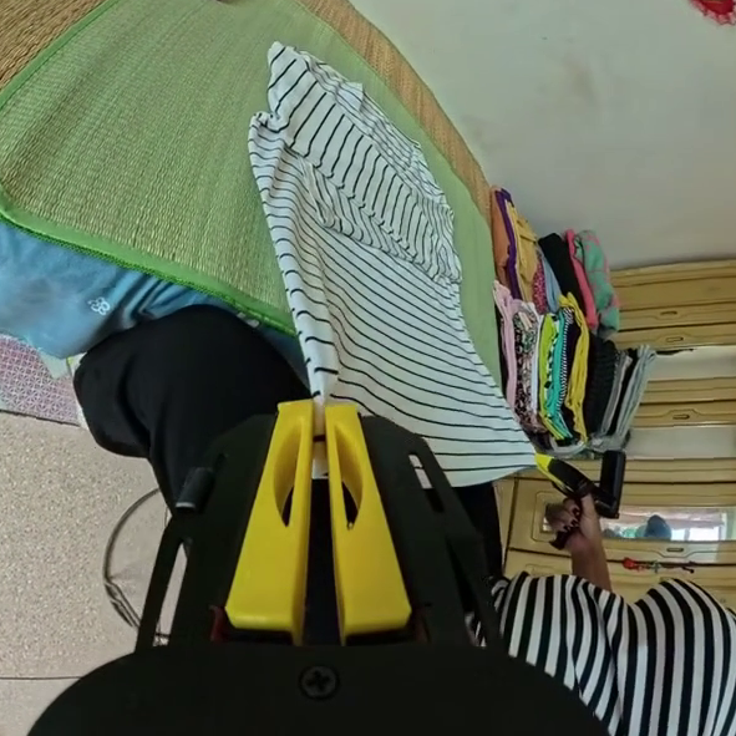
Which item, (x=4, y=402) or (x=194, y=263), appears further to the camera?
(x=4, y=402)

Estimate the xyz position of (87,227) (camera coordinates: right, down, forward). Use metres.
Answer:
(-0.308, -0.174, 0.302)

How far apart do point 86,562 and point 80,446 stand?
0.382 m

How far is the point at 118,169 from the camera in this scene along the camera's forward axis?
1.105 feet

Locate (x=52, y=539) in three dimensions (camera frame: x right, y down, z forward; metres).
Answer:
(-0.938, 0.490, 0.681)

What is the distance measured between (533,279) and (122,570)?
2.389m

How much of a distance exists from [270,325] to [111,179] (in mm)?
301

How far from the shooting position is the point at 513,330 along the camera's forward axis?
1.518 meters

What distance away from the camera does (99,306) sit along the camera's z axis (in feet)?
1.232

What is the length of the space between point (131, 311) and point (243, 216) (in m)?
0.220

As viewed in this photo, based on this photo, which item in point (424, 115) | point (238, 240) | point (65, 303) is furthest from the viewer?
point (424, 115)

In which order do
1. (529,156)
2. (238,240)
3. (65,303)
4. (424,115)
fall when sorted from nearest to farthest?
1. (65,303)
2. (238,240)
3. (424,115)
4. (529,156)

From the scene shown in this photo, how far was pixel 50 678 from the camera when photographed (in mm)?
510

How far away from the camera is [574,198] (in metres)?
1.808

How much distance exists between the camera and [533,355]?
1464mm

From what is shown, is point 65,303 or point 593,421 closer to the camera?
point 65,303

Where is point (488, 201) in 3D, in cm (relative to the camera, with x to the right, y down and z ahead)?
(66.2, -90.2, 175.7)

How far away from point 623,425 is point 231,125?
7.068 ft

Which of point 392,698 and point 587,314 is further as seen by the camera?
point 587,314

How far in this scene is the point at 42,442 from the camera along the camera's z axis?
72.1 cm

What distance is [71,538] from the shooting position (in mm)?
732

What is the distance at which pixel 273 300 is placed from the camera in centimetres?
50.9

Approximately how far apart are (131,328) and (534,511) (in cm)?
267.7
